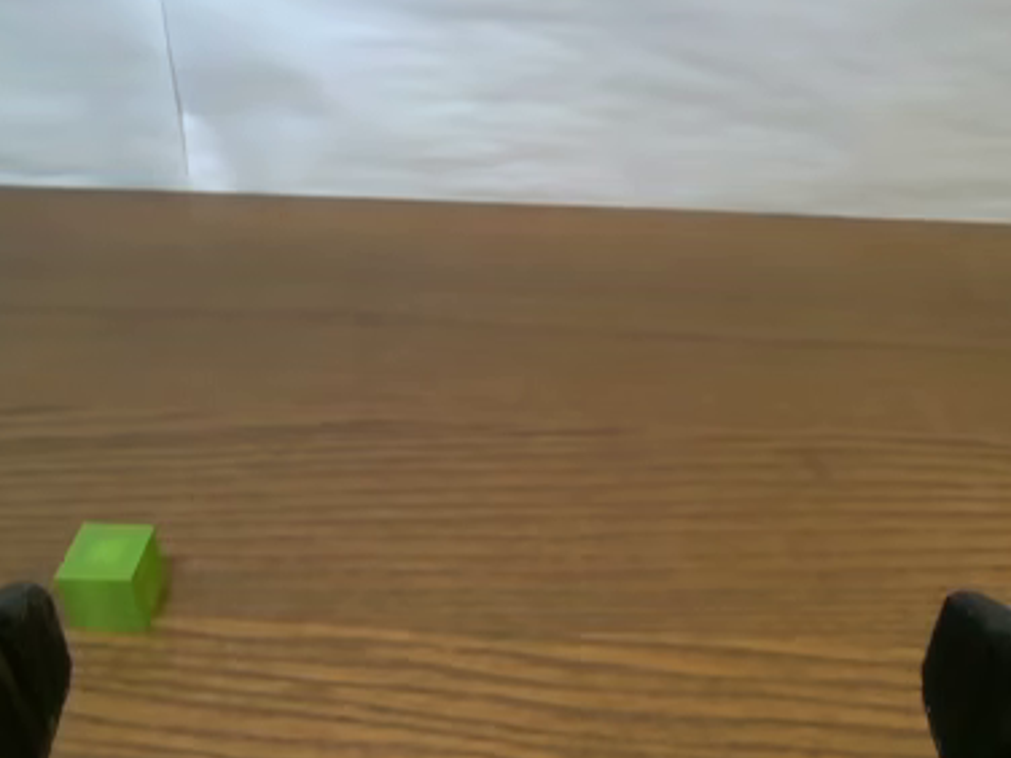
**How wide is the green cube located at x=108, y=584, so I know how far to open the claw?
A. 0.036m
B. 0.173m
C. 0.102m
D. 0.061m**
A.

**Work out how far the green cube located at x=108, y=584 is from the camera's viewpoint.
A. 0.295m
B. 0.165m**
A.

